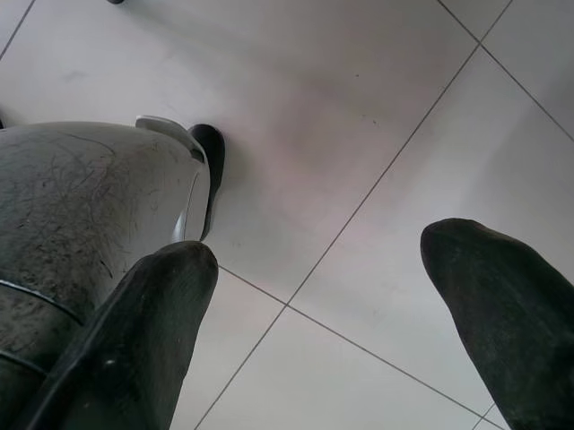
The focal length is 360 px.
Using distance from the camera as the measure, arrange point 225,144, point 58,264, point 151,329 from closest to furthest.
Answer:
1. point 151,329
2. point 58,264
3. point 225,144

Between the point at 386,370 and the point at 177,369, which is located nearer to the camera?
the point at 177,369

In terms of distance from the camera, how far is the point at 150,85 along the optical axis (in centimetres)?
54.6

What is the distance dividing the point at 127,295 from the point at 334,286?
0.609m

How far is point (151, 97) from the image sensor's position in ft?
1.800

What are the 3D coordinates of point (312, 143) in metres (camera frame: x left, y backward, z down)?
(-0.041, -0.597, -0.107)

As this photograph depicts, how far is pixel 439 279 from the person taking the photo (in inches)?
3.71

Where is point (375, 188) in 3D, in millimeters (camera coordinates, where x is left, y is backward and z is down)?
(-151, -627, -35)

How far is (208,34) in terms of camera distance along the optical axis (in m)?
0.547

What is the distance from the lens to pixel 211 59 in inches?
21.77

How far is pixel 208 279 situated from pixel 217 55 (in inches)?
20.82

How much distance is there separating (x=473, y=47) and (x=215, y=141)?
44.8 centimetres

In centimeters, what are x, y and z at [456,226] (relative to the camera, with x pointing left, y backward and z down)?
(-4.2, -8.9, 0.4)

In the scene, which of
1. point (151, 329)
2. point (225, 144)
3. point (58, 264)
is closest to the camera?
point (151, 329)

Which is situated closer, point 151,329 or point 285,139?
point 151,329

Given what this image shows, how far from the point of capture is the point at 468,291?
8.0cm

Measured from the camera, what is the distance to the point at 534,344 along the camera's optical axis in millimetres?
62

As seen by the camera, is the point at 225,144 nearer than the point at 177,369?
No

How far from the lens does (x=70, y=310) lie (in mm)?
80

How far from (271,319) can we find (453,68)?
0.532 m

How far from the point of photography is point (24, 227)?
9.0 cm

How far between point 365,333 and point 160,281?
0.669 meters

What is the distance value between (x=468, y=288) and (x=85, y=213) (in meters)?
0.102
